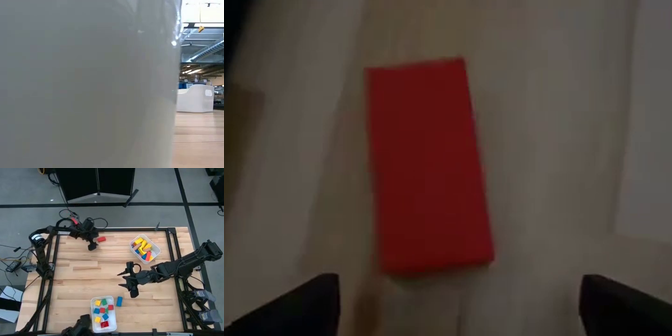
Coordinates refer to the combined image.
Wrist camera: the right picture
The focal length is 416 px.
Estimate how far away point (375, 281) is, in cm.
12.7
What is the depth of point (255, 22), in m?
0.153
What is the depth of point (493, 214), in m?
0.129
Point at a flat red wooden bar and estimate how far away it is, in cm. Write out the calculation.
Position in the image: (428, 164)
Opposite edges: (412, 62), (438, 272)
Span in the image = sqrt((438 - 412)**2 + (272 - 62)**2) = 212 px
Actual span ~ 6.4 cm
Distance from the camera = focal length * actual span / span in the image = 416 * 6.4 / 212 = 12.6 cm
